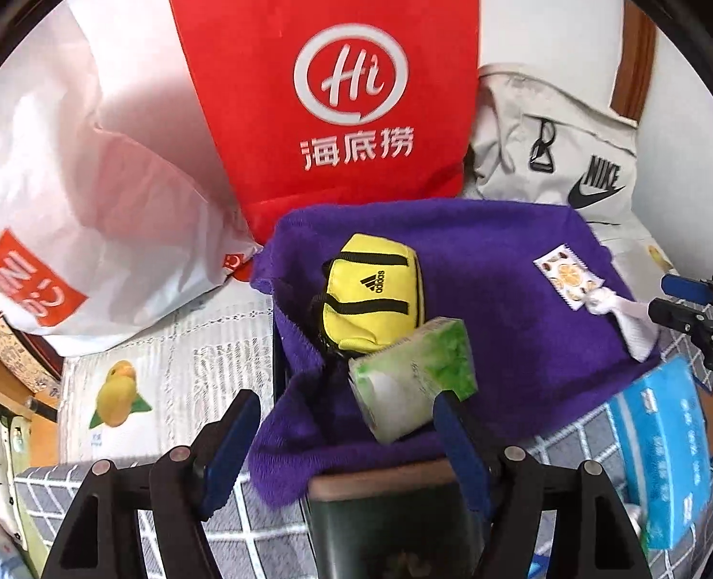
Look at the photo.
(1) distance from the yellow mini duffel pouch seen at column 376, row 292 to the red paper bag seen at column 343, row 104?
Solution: approx. 14.7 centimeters
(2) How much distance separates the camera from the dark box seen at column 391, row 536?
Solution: approx. 9.2 centimeters
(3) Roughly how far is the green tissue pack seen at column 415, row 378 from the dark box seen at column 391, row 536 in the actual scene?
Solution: approx. 8.4 centimeters
